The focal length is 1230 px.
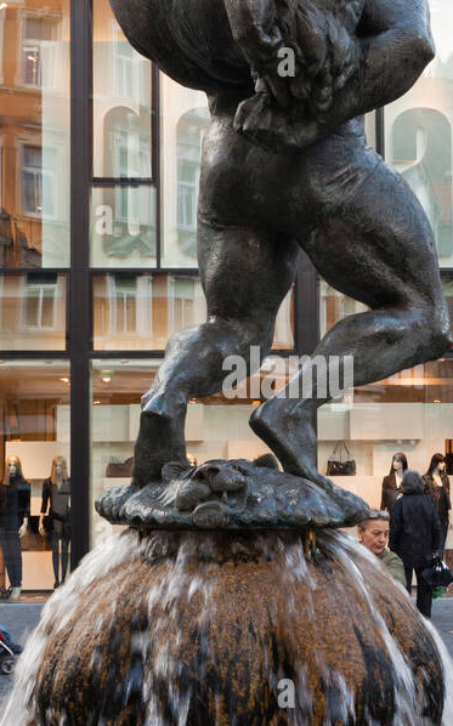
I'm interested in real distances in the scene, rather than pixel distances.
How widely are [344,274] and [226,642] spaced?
122cm

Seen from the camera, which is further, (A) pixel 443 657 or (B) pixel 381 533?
(B) pixel 381 533

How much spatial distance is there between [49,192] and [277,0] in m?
12.8

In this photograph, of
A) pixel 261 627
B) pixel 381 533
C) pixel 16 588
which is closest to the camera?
pixel 261 627

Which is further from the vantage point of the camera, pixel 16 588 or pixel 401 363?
pixel 16 588

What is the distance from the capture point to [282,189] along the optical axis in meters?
3.72

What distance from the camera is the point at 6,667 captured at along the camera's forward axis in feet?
32.3

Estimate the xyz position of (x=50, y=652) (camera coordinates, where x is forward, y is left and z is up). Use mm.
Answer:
(3413, 490, -807)

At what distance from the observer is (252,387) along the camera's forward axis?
504 inches

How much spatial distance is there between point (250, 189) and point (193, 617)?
135cm

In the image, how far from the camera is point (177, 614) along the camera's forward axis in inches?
126

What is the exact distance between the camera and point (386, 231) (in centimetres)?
364

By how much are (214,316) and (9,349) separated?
38.7 feet

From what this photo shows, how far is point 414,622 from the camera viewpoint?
11.6 feet

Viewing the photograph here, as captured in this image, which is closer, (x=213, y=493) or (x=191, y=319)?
(x=213, y=493)

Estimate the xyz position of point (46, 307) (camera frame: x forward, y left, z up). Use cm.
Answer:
(1555, 224, 68)

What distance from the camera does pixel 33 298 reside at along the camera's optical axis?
15.5m

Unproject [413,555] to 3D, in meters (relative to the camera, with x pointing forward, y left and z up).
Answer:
(10.11, -1.56, -1.60)

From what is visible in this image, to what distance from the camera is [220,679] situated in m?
3.08

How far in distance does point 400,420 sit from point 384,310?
471 inches

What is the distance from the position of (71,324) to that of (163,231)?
65.0 inches

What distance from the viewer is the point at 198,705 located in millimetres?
3073

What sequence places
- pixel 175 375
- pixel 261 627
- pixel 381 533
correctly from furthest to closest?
pixel 381 533
pixel 175 375
pixel 261 627
